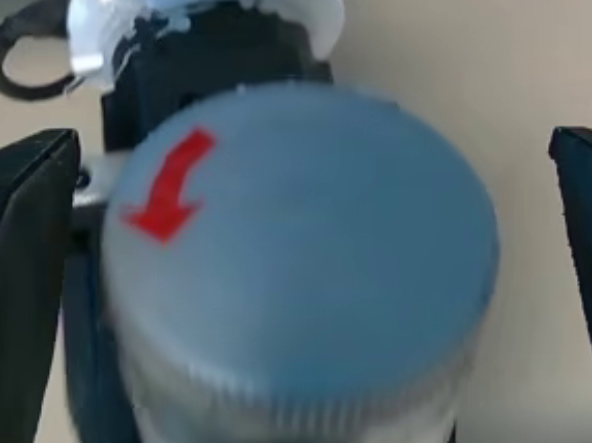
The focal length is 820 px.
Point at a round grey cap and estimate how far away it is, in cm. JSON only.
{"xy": [299, 232], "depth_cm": 10.7}
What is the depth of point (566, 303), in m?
0.286
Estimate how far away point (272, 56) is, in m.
0.165
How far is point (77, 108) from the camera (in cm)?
34.5
